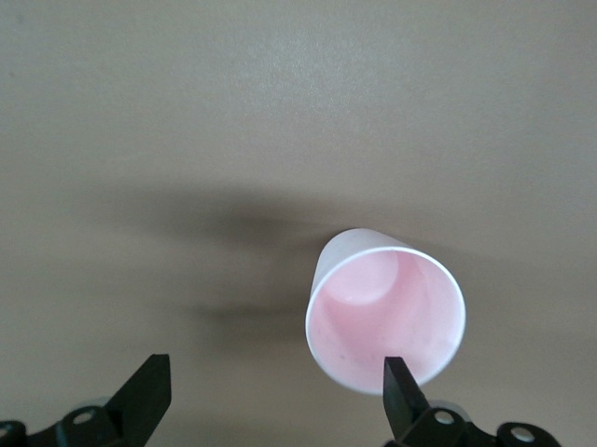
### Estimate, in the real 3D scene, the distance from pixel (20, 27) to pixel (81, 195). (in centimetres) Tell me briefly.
About 9.9 cm, straight-line.

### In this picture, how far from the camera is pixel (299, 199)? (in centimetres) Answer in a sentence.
That's 23.5 cm.

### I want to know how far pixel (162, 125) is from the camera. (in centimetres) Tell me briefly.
Looks like 22.2 cm.

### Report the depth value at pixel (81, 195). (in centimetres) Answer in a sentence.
Pixel (81, 195) sits about 23.0 cm away.

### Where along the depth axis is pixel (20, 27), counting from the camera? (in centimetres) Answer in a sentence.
The camera is 20.7 cm from pixel (20, 27).

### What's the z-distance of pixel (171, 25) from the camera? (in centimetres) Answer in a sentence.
Pixel (171, 25) sits about 20.9 cm away.

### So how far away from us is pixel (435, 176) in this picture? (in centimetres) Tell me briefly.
23.5 cm from the camera.

